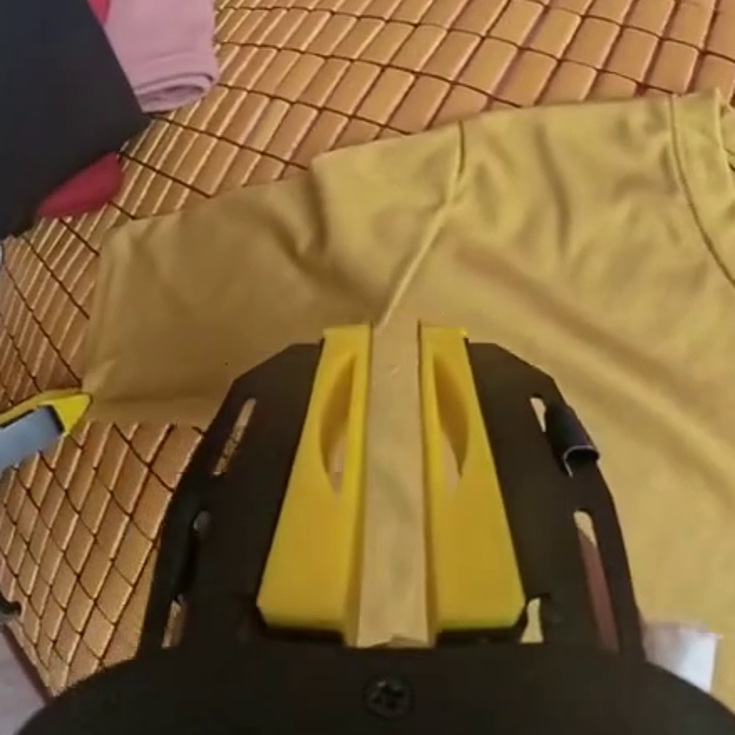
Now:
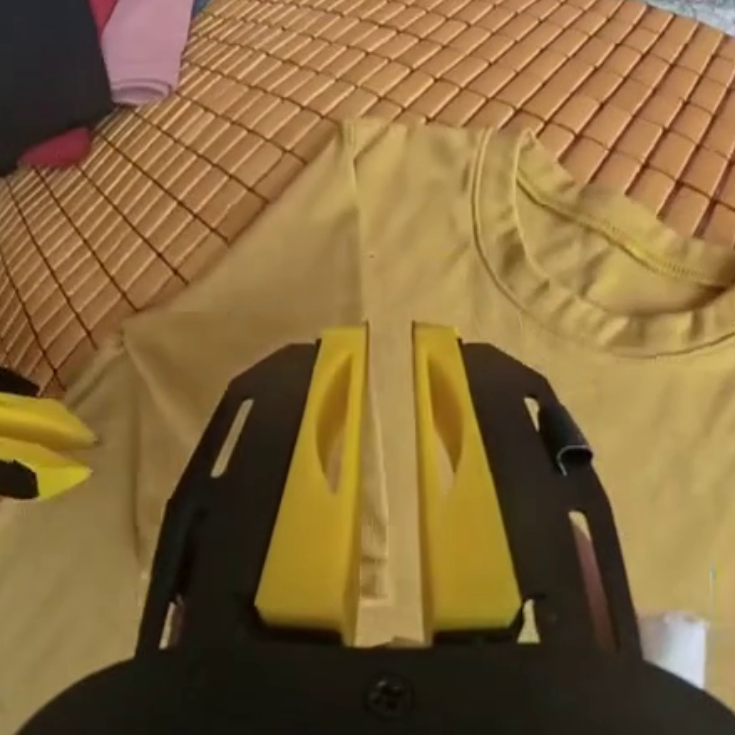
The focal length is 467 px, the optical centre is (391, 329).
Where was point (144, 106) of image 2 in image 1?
[181, 109]
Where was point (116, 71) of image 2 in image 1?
[136, 72]
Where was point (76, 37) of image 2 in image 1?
[73, 43]
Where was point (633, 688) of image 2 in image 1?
on the gripper
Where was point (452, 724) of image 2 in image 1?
on the gripper
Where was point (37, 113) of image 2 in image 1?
[46, 150]
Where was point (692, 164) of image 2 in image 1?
out of view
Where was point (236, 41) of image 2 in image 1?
[278, 3]
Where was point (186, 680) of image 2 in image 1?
on the gripper
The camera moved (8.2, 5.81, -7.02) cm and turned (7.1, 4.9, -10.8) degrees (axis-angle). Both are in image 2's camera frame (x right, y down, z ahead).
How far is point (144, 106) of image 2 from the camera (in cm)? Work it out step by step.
Match in image 1: (181, 109)
Lens distortion: too large to triangulate
Estimated depth ~ 39.2 cm
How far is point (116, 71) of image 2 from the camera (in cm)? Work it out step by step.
Match in image 1: (136, 72)
Lens distortion: too large to triangulate
Estimated depth ~ 33.8 cm
